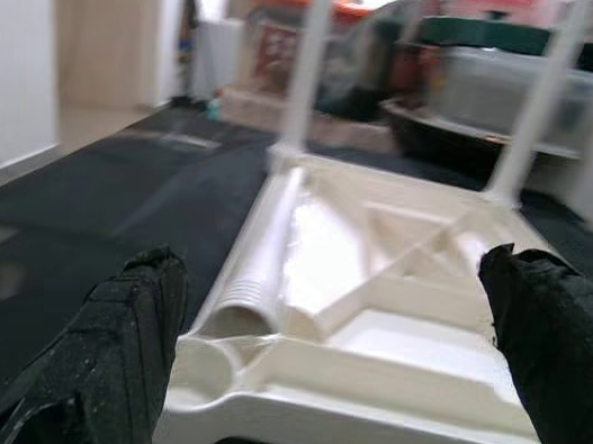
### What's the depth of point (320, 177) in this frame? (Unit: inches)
25.0 inches

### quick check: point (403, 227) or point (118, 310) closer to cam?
point (118, 310)

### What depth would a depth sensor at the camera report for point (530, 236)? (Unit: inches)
22.5 inches

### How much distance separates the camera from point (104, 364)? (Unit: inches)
2.6 inches

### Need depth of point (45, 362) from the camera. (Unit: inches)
2.5 inches

